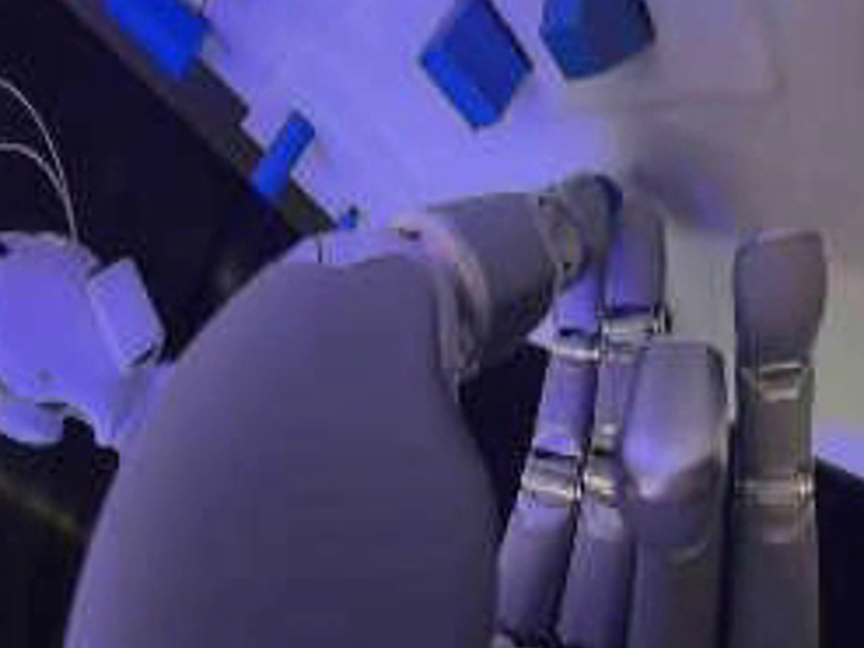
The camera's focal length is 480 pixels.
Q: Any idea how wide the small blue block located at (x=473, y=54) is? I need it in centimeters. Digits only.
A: 2.0
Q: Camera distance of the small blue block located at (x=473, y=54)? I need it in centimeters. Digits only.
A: 9.6
